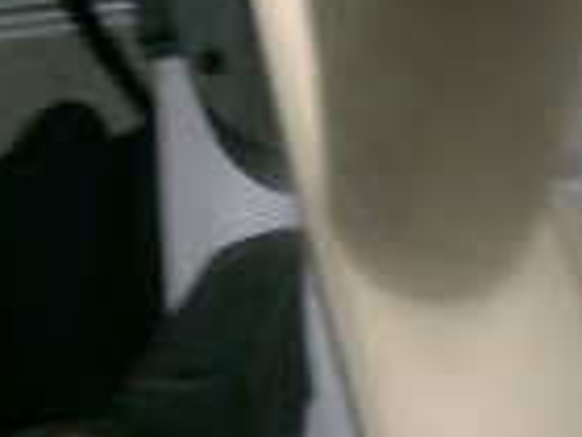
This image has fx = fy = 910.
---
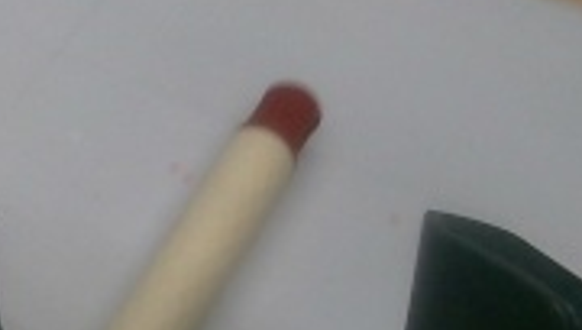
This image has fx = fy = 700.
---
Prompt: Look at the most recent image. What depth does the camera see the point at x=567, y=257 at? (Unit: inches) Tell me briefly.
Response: About 10.2in.

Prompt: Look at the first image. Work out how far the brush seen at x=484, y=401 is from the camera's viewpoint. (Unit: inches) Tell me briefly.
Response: About 3.5in.

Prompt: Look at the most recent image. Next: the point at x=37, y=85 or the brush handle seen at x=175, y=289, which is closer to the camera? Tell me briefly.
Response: The brush handle seen at x=175, y=289 is closer to the camera.

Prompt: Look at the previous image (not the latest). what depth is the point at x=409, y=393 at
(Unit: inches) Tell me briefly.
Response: Maybe 3.6in.

